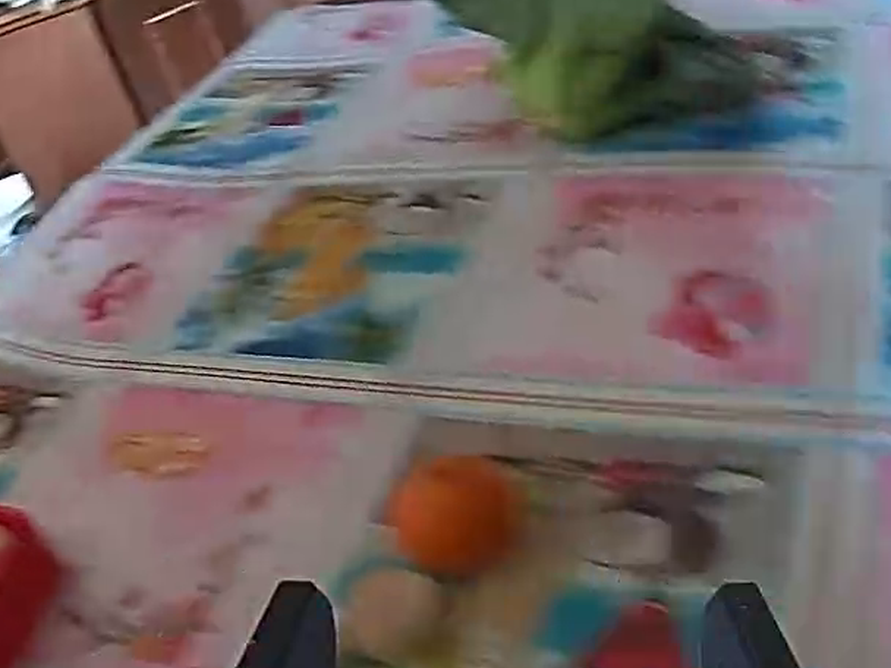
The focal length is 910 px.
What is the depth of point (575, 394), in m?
0.29
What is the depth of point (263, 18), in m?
1.42
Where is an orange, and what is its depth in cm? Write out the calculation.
Pixel: (457, 504)
Edge pixels: (387, 516), (520, 516)
Size in the image = 520 - 387 = 133 px
Actual size ≈ 3.6 cm
Distance from the camera = focal length · actual size / size in the image = 910 · 3.6 / 133 = 24.6 cm
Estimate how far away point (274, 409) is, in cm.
31.8
